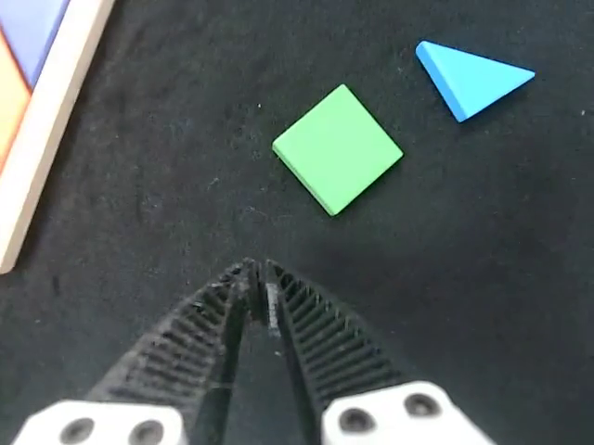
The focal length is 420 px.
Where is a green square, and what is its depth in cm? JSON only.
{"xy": [338, 148], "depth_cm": 15.5}
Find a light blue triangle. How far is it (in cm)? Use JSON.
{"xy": [473, 78], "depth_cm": 16.3}
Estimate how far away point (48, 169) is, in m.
0.153
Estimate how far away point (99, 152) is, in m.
0.155
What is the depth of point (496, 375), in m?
0.167
